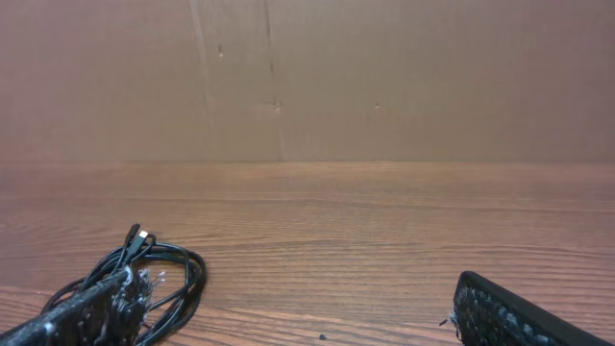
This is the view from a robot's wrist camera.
The camera sees the point at (572, 187) at a depth of 48.1 cm.
Seen from the camera, the point at (103, 263) lies at a depth of 36.4 cm.
The camera is separated from the point at (270, 134) by 64.2 cm.
The z-distance from the camera to the point at (329, 157) is 64.1 cm.
The point at (37, 156) appears at a camera distance of 77.2 cm.
The image puts the point at (336, 142) at a depth of 62.6 cm.
